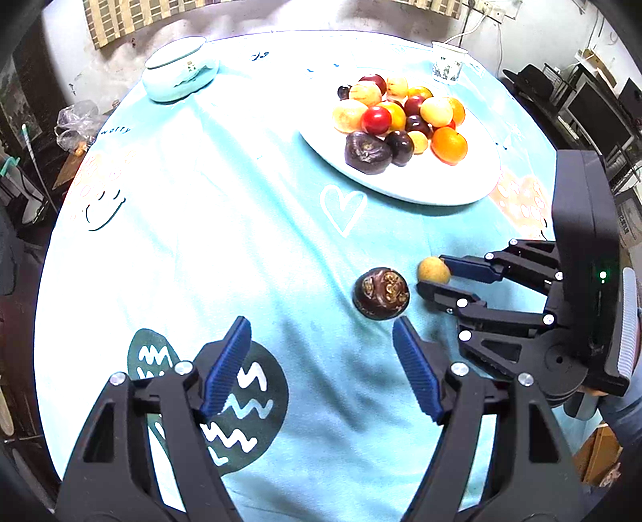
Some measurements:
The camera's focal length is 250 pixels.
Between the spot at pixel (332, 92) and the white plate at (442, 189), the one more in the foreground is the white plate at (442, 189).
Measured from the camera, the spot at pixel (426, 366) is 0.08 m away.
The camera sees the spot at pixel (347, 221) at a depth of 0.21 m.
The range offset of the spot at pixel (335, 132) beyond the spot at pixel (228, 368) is 0.17 m.
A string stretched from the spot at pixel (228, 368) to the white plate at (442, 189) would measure 0.25 m.
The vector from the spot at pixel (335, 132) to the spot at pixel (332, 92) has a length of 0.08 m.
